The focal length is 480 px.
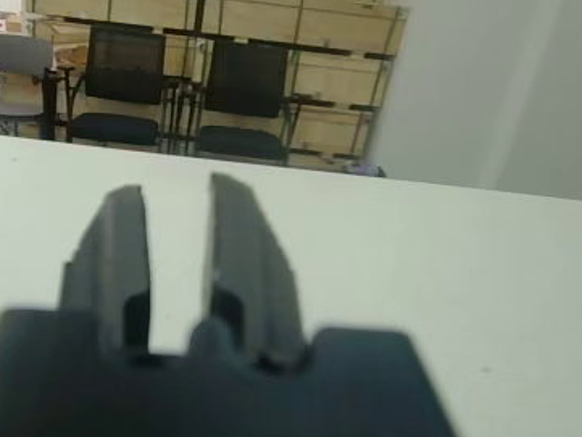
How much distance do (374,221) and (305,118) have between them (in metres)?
2.369

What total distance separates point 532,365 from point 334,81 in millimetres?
2611

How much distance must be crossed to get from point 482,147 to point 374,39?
2.639 ft

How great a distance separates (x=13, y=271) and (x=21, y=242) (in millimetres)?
45

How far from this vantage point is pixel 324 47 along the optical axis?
2.737 m

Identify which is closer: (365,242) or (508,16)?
(365,242)

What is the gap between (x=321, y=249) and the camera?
1.406 feet

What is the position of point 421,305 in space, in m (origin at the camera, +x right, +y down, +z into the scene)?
(0.089, 0.062, 0.366)

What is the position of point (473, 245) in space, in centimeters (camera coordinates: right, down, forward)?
(16.8, 2.7, 50.8)

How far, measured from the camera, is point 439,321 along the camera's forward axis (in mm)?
348

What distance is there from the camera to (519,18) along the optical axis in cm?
240.7

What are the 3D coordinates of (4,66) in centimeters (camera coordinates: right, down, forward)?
(-136.4, -74.4, 207.4)

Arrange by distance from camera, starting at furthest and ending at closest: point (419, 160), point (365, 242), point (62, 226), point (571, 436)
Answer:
1. point (419, 160)
2. point (365, 242)
3. point (62, 226)
4. point (571, 436)

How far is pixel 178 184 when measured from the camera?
0.528 metres

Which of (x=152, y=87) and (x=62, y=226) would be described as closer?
(x=62, y=226)

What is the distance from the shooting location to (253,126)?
2773 mm

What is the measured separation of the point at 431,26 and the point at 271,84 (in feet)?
2.754

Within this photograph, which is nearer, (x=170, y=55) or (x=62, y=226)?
(x=62, y=226)

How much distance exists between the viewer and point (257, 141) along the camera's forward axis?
2522 mm

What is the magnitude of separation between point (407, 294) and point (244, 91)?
2.409 m

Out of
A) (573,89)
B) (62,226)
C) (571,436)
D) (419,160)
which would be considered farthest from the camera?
(419,160)

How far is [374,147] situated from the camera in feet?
9.761

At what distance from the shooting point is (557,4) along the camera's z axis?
90.31 inches
